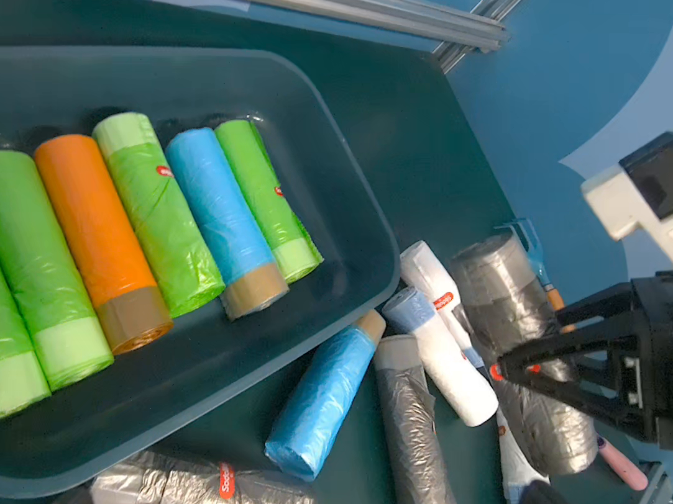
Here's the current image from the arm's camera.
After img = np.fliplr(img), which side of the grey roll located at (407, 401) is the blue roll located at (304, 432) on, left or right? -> right
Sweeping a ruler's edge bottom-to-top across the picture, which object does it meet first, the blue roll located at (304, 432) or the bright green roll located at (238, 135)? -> the blue roll
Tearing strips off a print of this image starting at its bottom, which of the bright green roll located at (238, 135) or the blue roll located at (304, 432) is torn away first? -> the blue roll
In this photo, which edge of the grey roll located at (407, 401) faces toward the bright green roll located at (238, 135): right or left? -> left
